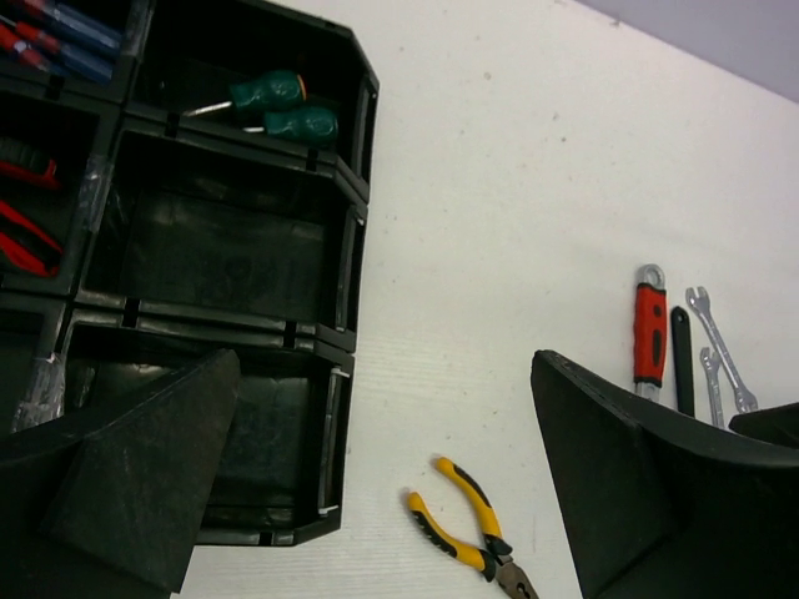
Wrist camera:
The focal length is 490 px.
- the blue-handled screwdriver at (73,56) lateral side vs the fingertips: left
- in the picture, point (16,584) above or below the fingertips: below
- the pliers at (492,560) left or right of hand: right
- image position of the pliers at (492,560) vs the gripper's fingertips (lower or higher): lower
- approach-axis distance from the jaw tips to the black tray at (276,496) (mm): 31
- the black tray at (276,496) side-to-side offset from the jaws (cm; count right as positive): -8
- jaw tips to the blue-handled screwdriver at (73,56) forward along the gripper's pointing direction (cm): 27
